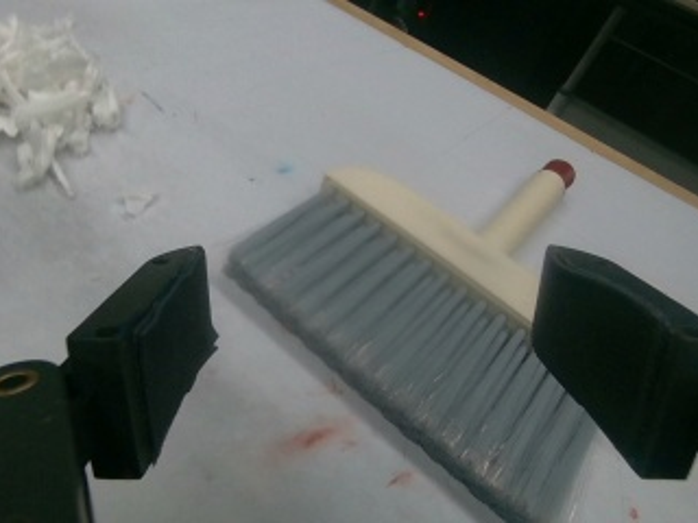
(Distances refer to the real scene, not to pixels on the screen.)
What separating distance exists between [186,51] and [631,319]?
0.33 m

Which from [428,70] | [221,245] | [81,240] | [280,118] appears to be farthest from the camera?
[428,70]

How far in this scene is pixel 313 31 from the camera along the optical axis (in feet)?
1.36

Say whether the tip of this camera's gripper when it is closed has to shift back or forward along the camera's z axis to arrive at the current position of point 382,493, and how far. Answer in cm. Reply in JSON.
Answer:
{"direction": "forward", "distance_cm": 3.9}

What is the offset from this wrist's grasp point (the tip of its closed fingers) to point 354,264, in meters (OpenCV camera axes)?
(-0.003, -0.005, 0.093)

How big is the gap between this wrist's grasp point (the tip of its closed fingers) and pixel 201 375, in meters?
0.08

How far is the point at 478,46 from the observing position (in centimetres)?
168.0

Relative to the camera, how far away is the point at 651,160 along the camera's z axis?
1465mm

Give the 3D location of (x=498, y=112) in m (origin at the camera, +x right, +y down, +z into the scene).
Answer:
(0.129, -0.130, 0.414)

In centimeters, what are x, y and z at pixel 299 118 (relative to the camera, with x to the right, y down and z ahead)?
(-3.1, -9.0, 29.9)

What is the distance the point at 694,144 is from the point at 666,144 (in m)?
0.07

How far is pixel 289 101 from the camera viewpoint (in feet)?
1.02

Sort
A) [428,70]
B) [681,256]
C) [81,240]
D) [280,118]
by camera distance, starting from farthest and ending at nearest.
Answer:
[428,70] > [681,256] > [280,118] > [81,240]

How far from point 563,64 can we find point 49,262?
1660 millimetres

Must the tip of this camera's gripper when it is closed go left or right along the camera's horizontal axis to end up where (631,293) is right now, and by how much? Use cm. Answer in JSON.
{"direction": "right", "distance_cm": 4.0}

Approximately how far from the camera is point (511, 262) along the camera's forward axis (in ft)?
0.74

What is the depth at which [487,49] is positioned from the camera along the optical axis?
5.429 ft

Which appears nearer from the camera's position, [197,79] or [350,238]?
[350,238]

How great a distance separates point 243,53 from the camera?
0.34 metres

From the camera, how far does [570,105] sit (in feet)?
5.03

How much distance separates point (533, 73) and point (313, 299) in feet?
5.38

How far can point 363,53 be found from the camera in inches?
16.27

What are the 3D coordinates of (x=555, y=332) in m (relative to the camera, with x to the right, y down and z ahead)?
(0.041, 0.014, 0.094)

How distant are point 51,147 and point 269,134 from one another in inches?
4.48

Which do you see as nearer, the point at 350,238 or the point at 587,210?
the point at 350,238

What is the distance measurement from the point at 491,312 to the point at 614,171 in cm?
26.7

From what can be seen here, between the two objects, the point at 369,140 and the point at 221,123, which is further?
the point at 369,140
